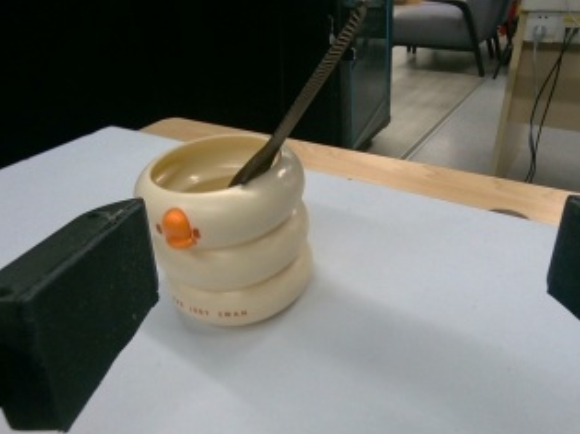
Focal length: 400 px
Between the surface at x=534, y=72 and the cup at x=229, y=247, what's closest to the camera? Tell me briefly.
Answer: That would be the cup at x=229, y=247.
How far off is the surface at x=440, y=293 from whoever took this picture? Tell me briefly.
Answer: The camera is 26.8 cm from the surface at x=440, y=293.
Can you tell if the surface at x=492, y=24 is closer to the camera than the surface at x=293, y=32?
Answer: No.
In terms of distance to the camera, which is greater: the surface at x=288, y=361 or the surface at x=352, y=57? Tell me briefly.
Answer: My answer is the surface at x=352, y=57.
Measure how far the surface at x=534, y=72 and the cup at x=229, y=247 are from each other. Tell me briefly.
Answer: Best guess: 137.8 cm.
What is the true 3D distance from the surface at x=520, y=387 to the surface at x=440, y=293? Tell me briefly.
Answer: About 7.7 cm apart.
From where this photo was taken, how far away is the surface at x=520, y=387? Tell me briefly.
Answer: Roughly 20.5 cm from the viewpoint.
